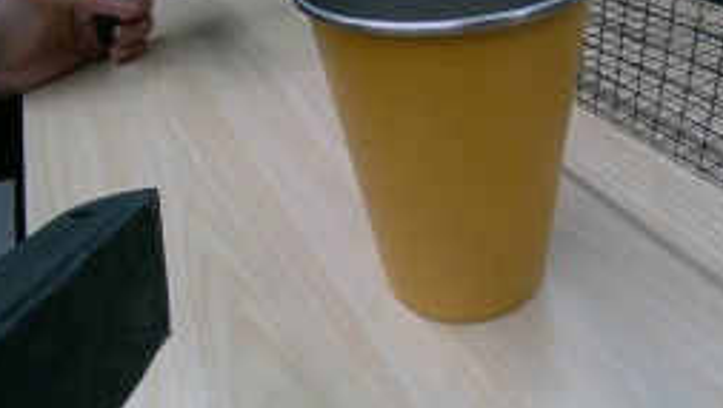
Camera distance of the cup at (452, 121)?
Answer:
about 15.5 cm
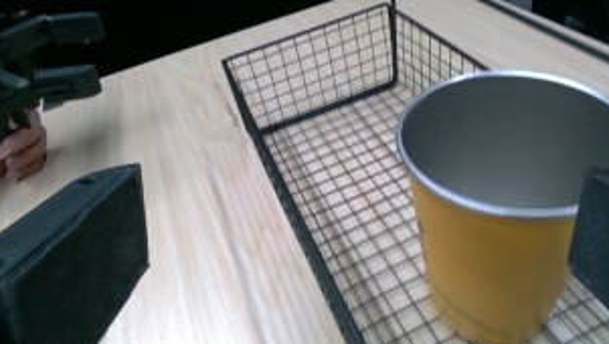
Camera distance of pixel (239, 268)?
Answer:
about 28.6 cm
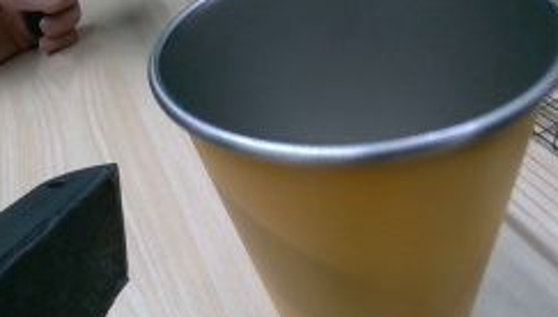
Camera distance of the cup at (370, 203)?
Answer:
about 8.2 cm
